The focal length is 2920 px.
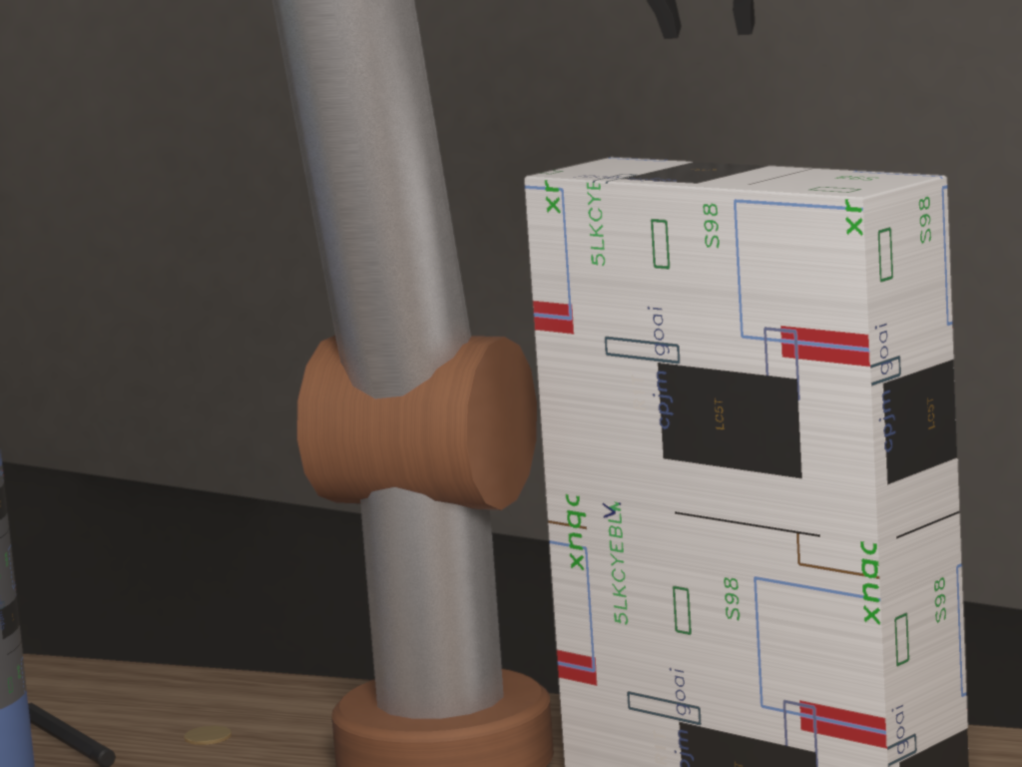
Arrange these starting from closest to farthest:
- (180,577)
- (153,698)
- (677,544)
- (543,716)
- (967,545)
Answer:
(677,544) < (543,716) < (153,698) < (967,545) < (180,577)

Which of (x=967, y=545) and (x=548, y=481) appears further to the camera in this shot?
(x=967, y=545)

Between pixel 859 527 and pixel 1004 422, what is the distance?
2.529 metres

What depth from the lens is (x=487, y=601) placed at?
54.38 inches

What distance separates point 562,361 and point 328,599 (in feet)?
8.929

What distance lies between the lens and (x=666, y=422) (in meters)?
1.290

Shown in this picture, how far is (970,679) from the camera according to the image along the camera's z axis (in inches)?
137.51

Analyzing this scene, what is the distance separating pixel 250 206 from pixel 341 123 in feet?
10.519

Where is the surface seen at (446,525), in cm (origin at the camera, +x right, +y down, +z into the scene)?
(-3.0, 6.6, 135.9)

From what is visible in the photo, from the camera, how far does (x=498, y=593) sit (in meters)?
3.987

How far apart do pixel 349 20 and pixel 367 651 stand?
2.552m

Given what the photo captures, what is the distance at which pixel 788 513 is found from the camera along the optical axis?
4.111ft

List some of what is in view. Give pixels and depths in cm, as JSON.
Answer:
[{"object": "pencil", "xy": [71, 736], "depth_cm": 147.5}]

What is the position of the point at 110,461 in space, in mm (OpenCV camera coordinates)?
(-658, 129, 4801)

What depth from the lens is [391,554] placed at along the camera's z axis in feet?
4.480

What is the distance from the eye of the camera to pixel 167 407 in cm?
468.7

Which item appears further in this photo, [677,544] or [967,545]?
[967,545]

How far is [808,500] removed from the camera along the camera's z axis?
1244 mm
